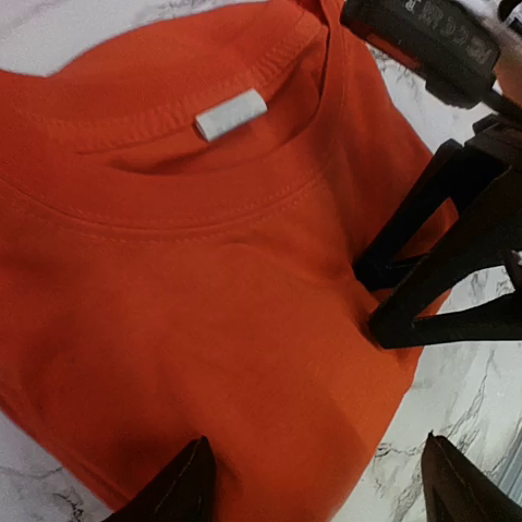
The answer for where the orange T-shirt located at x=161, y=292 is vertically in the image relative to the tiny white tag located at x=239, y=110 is down.
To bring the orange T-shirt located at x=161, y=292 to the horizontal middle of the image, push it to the right.
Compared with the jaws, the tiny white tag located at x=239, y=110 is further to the left in the image.
